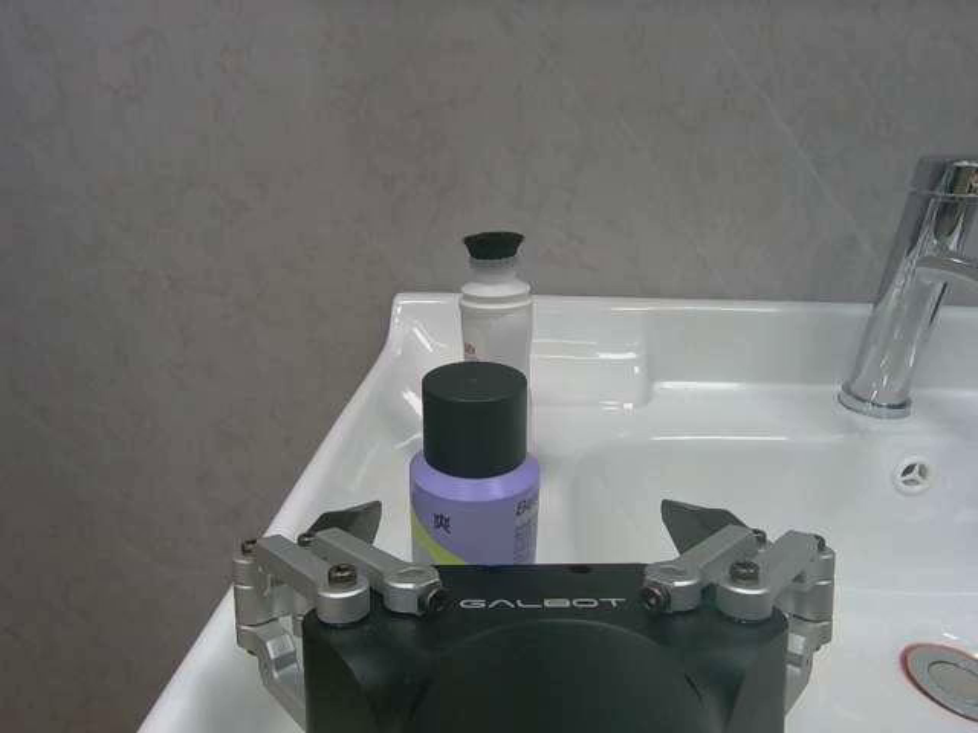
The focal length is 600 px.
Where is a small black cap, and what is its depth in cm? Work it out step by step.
Pixel: (494, 246)
Edge pixels: (465, 245), (518, 245)
Span in the image = 518 - 465 = 53 px
True span ≈ 2.8 cm
Distance from the camera = focal length · true span / span in the image = 600 · 2.8 / 53 = 31.7 cm
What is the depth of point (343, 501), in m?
0.312
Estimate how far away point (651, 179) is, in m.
0.492
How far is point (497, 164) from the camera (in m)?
0.493
